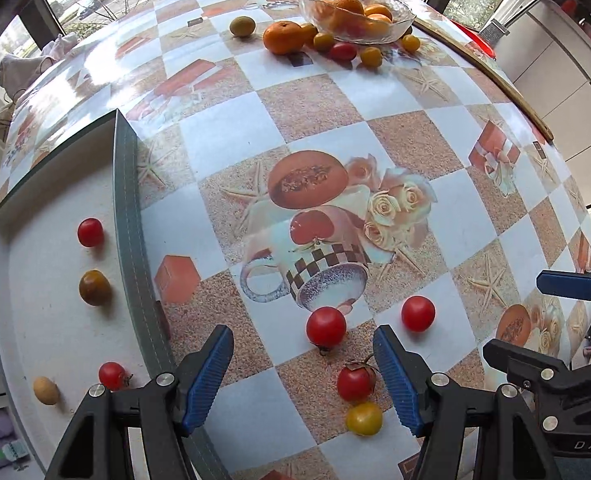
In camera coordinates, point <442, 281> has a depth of 14.9 cm.
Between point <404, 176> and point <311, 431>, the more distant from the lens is point <404, 176>.
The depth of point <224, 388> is 12.8 cm.
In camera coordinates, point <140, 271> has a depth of 12.9 cm.
